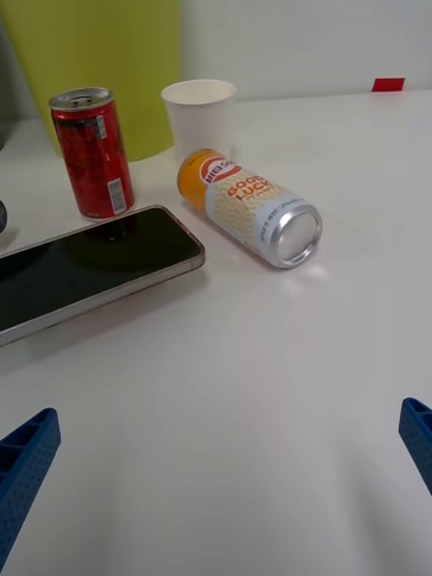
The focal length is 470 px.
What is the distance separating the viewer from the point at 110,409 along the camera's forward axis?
271 millimetres

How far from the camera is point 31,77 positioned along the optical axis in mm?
480

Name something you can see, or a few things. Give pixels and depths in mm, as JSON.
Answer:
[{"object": "phone", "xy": [72, 274], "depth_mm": 313}]

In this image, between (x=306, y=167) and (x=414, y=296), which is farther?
(x=306, y=167)

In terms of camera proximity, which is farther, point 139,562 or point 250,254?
point 250,254

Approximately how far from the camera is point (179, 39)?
504 millimetres

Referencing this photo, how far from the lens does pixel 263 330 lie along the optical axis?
1.020ft

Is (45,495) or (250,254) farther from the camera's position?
(250,254)

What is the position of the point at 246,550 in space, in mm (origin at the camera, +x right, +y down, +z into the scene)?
(14, 117, 209)

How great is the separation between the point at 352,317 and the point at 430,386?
0.224ft

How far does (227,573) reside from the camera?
20.2 cm

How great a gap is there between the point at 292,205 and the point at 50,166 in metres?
0.322

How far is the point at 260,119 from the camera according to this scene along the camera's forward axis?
598 mm

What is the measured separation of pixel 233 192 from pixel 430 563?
0.860ft

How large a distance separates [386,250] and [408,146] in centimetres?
20.7

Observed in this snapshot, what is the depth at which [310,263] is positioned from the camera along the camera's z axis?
1.190 feet

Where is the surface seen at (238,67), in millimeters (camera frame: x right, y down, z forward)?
(31, -301, 628)

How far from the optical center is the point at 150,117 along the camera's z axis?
0.503 m
